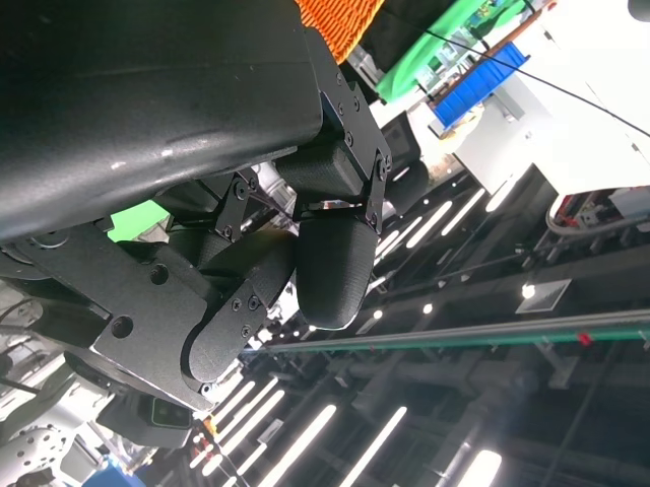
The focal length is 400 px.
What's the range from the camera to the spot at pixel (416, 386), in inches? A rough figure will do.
201 in.
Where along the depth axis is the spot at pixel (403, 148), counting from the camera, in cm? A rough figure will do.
230 cm.
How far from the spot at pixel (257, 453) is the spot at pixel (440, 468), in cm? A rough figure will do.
327 cm.
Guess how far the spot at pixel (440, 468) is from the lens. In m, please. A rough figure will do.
4.01 m.
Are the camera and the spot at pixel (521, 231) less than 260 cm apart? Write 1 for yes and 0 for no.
0
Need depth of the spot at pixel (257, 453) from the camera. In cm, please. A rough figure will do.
615 cm.
